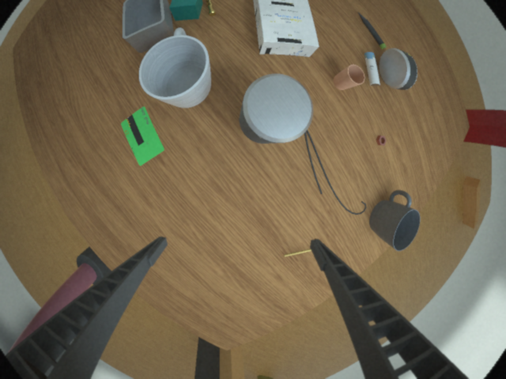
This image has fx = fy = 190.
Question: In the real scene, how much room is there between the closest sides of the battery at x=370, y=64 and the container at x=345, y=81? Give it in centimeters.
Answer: 5.4

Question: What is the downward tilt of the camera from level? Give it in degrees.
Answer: 75

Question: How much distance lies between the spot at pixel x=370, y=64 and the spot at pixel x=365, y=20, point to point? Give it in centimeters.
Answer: 12.5

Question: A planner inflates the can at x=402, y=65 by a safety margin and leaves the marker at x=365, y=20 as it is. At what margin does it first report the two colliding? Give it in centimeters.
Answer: 2.8

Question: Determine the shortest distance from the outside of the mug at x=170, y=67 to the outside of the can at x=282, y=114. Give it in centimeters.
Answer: 5.3

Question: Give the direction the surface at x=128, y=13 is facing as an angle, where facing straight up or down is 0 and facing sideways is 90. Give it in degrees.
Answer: 88

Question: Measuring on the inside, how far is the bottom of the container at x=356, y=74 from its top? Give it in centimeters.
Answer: 4.9

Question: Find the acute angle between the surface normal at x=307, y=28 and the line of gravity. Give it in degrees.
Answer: 0

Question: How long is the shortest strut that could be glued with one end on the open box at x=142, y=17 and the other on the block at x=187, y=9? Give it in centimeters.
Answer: 0.6

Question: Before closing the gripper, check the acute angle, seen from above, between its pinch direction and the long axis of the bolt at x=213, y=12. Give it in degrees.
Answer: 74

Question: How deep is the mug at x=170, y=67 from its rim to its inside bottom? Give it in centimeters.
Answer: 8.2

